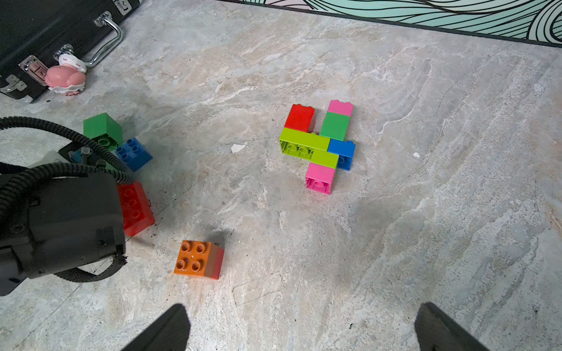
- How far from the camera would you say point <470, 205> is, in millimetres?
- 273 mm.
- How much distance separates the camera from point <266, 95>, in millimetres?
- 385 mm.
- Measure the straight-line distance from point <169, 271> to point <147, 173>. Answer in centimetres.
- 13.6 cm.
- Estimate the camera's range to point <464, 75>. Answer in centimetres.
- 36.5 cm.
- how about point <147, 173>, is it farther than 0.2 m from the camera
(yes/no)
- Yes.
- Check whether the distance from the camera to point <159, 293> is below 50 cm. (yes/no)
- Yes.
